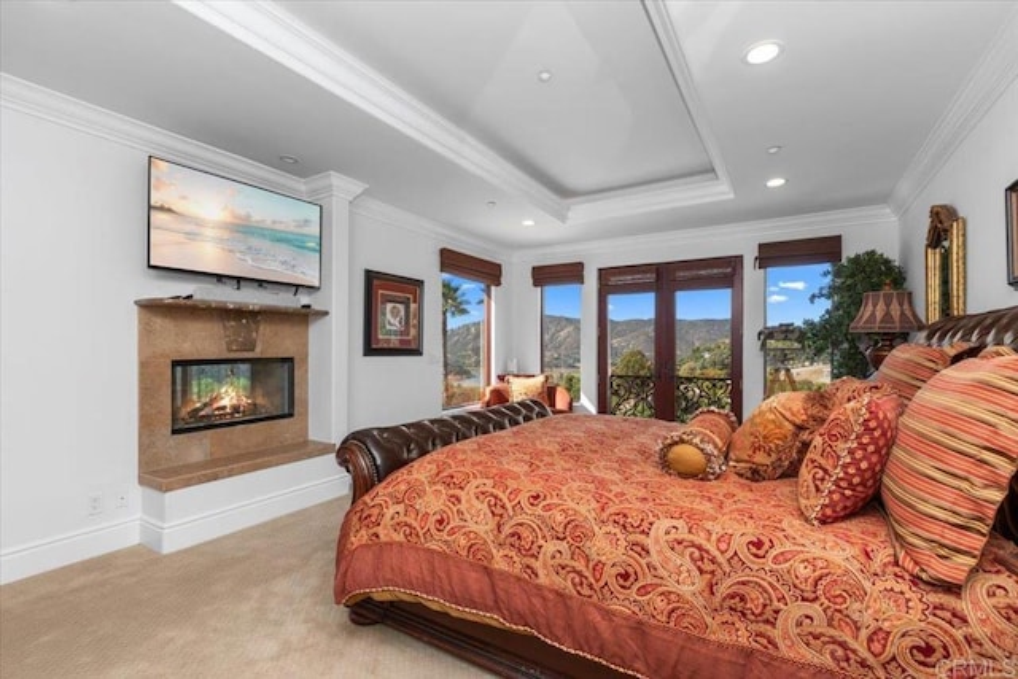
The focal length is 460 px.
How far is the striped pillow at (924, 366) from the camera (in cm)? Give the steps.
Edges: (870, 380), (968, 345)
Actual size ≈ 39.4 cm
Size in pixels = √((968 − 870)² + (380 − 345)²) = 104 px
Distance from the camera = focal length × actual size / size in pixels = 460 × 39.4 / 104 = 174.3 cm
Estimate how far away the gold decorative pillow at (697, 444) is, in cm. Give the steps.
Edges: (659, 447), (729, 447)
Actual size ≈ 26.2 cm
Size in pixels = 729 − 659 = 70 px
Distance from the camera = focal length × actual size / size in pixels = 460 × 26.2 / 70 = 172.2 cm
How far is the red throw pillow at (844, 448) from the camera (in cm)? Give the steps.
Edges: (868, 391), (825, 524)
Actual size ≈ 38.2 cm
Size in pixels = √((868 − 825)² + (524 − 391)²) = 140 px
Distance from the camera = focal length × actual size / size in pixels = 460 × 38.2 / 140 = 125.5 cm
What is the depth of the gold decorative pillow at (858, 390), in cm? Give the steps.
Edges: (828, 404), (901, 395)
Actual size ≈ 26.2 cm
Size in pixels = √((901 − 828)² + (404 − 395)²) = 74 px
Distance from the camera = focal length × actual size / size in pixels = 460 × 26.2 / 74 = 162.9 cm
